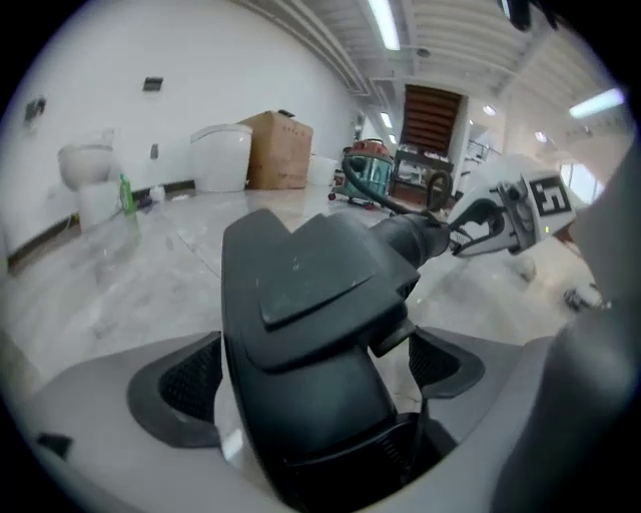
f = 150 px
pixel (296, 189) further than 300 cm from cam No.
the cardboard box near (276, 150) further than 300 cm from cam No.
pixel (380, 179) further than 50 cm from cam Yes.
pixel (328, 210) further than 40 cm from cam Yes.
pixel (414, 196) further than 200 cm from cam Yes.
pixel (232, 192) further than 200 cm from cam No.
